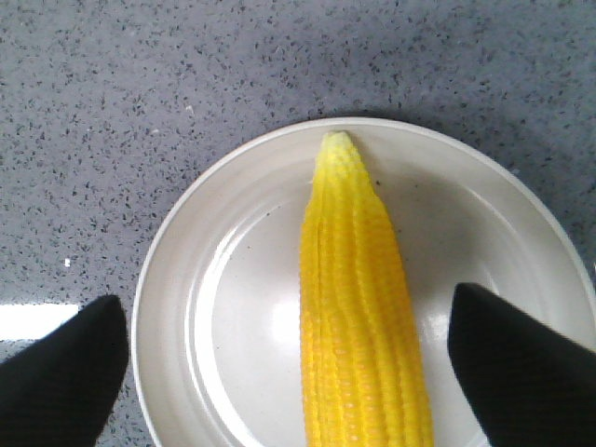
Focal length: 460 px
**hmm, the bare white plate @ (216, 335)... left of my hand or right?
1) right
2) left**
2

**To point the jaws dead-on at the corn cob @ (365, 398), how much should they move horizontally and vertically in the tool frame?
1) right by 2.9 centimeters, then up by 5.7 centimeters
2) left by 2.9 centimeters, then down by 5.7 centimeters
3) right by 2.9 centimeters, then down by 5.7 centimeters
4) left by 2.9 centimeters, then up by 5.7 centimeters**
3

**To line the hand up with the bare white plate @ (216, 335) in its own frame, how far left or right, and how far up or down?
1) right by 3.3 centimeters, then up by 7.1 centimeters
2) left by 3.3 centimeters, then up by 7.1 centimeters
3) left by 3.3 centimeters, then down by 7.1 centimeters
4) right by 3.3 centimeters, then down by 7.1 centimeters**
3

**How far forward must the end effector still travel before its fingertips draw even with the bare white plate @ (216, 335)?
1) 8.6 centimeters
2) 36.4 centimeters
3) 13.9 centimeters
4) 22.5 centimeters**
1

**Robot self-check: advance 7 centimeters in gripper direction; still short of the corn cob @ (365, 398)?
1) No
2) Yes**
1

